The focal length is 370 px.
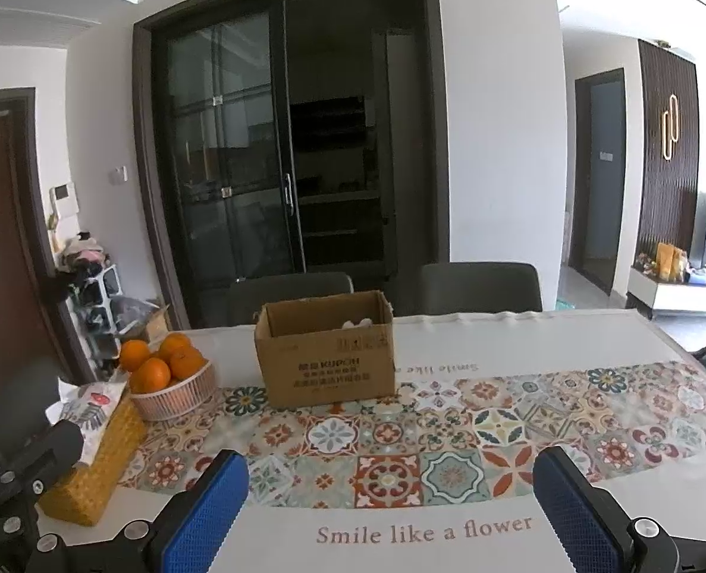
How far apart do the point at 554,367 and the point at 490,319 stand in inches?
9.78

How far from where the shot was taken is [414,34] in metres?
1.56

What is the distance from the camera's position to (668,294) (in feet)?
6.43

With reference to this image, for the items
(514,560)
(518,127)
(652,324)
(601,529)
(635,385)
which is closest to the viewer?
(601,529)

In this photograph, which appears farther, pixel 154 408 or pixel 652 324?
pixel 652 324

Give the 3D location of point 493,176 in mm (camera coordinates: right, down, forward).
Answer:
(636, -532, 1572)

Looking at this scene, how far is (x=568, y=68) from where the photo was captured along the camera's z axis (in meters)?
3.00

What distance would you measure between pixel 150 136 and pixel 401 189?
4.600ft

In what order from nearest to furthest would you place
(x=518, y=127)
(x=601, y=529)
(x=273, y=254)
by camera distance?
(x=601, y=529)
(x=518, y=127)
(x=273, y=254)

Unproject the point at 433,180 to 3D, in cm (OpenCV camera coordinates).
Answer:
(37.4, -52.3, 169.9)

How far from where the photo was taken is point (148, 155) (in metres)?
1.67

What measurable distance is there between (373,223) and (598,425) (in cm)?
167.0

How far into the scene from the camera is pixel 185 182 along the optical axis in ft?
5.93

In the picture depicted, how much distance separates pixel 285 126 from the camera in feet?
5.46

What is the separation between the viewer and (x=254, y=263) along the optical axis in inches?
76.38

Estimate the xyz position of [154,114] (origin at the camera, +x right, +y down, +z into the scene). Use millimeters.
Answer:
(-1101, -994, 1664)

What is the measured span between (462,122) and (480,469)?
4.899 feet

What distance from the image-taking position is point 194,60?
1.55 metres

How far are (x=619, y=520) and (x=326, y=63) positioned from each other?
2047 millimetres

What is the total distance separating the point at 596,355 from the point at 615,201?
10.114ft

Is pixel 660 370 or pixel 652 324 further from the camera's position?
pixel 652 324

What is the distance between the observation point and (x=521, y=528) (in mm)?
345

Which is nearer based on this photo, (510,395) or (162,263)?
(510,395)
